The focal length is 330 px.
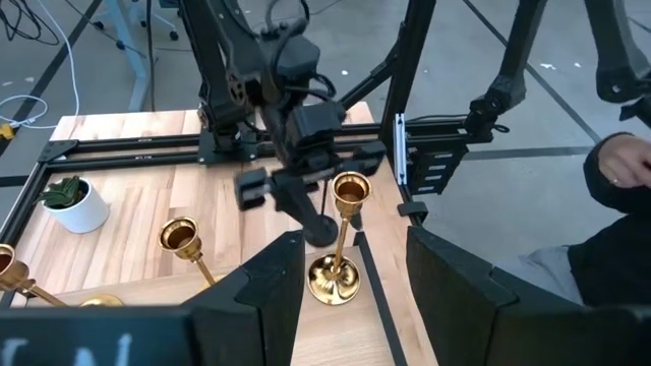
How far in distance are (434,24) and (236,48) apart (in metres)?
3.210

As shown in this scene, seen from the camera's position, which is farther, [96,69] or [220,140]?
[96,69]

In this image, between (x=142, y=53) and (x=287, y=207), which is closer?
(x=287, y=207)

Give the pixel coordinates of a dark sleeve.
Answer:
(620, 203)

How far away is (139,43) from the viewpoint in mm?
2446

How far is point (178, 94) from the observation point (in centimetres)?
222.2

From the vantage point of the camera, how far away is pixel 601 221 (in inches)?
68.40

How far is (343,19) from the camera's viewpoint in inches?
120.60

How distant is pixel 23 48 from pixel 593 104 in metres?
4.276

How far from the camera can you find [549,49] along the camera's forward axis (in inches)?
116.77

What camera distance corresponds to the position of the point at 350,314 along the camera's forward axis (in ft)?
1.308

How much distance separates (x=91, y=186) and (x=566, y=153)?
2458mm

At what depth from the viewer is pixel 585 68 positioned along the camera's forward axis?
9.177 feet

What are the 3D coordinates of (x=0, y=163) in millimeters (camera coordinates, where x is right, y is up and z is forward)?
(-1758, 122, 1751)

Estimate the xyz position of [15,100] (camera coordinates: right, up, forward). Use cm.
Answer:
(-197.5, 54.2, 206.2)

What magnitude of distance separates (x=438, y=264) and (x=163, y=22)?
3405mm

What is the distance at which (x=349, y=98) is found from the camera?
0.663 m

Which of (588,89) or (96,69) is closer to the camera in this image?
(96,69)
